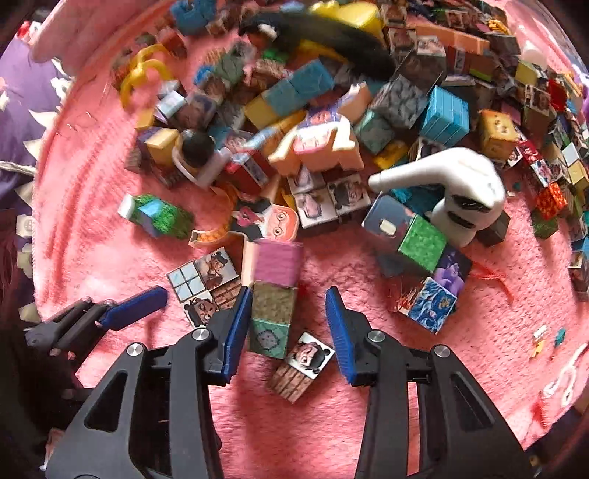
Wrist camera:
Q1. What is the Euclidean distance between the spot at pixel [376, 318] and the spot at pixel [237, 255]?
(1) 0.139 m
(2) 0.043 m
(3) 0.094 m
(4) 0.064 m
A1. 3

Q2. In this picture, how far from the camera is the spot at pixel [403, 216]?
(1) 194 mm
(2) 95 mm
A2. 2

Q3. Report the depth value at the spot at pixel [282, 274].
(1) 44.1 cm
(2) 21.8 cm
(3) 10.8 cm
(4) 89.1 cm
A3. 3

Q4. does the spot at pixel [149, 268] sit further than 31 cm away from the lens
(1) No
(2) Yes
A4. 1

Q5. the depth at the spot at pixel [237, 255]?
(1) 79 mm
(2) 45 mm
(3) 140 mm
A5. 3

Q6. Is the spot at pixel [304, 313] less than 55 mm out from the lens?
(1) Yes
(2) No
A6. 2

